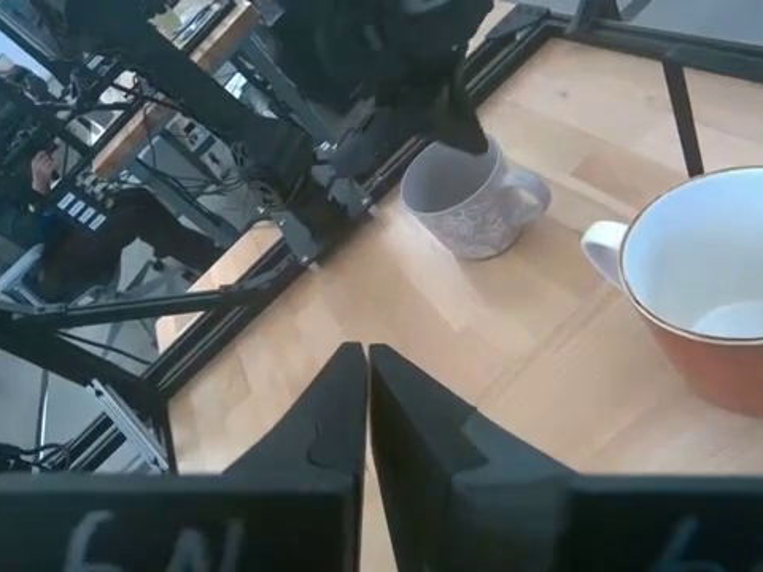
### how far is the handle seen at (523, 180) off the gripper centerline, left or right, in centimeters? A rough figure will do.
Right 17 cm.

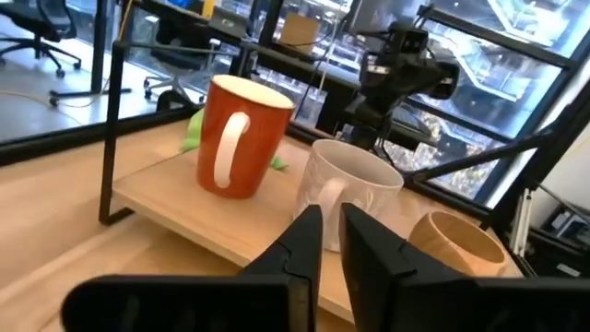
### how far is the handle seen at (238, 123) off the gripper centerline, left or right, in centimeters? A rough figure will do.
Left 6 cm.

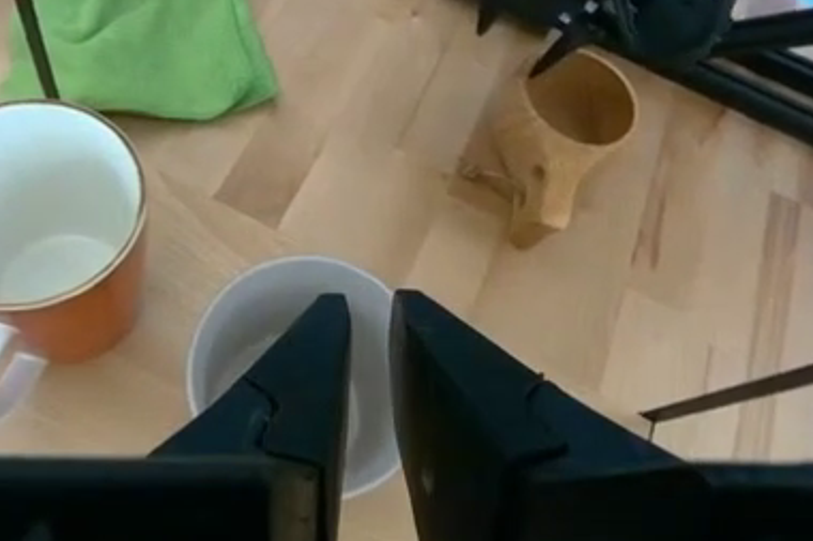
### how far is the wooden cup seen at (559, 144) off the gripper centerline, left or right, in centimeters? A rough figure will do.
Right 15 cm.

